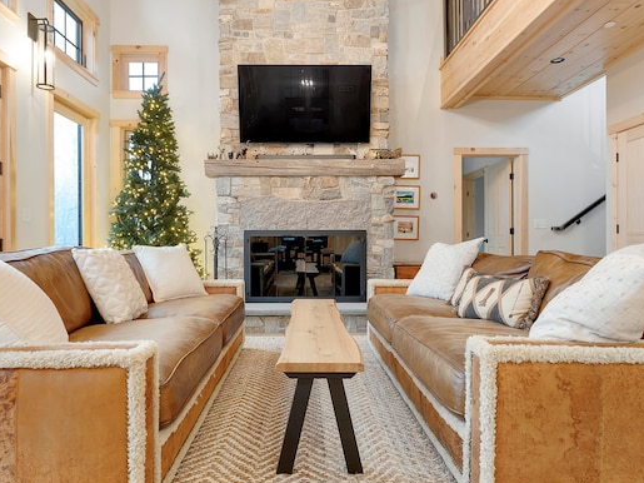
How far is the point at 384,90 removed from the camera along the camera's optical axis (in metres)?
5.33

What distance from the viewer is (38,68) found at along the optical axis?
163 inches

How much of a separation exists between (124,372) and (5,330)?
50cm

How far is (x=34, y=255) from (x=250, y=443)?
1.28m

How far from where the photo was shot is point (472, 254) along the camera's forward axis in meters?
3.16

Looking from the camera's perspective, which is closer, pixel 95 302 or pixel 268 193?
pixel 95 302

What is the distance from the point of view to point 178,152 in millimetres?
5649

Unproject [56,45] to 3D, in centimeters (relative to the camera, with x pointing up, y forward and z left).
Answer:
(200, 464, 272)

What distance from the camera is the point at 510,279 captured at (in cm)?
244

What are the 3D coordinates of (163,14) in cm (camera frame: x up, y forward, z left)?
(281, 566, 197)

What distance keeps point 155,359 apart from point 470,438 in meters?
0.98

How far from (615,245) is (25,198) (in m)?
5.54

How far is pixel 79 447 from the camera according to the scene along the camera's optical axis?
3.92 ft

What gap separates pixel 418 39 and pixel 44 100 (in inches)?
168

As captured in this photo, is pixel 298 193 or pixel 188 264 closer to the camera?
pixel 188 264

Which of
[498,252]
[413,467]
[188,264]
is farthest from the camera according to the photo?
[498,252]

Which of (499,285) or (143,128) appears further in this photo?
(143,128)

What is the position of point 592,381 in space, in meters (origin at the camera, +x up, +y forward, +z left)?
(-0.39, 1.31, -0.76)

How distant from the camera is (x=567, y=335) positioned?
1474mm

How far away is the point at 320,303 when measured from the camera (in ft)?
9.57

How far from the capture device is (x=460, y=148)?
5.85 meters

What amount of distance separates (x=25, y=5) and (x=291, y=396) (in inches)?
161

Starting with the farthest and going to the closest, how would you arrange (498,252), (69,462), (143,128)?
(498,252)
(143,128)
(69,462)
